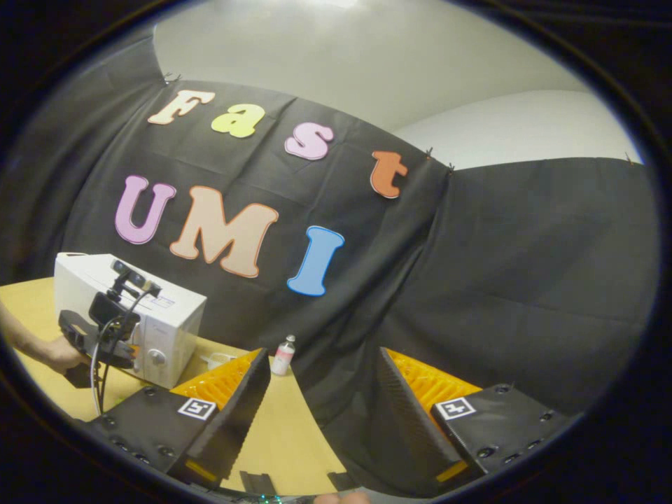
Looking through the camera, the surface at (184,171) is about 70.0 centimeters away.
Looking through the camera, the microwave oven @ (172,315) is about 39.7 centimeters away.
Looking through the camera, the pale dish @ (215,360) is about 64.3 centimeters away.
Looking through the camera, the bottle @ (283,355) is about 72.7 centimeters away.
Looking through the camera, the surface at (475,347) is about 54.7 centimeters away.
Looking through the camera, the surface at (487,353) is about 50.1 centimeters away.
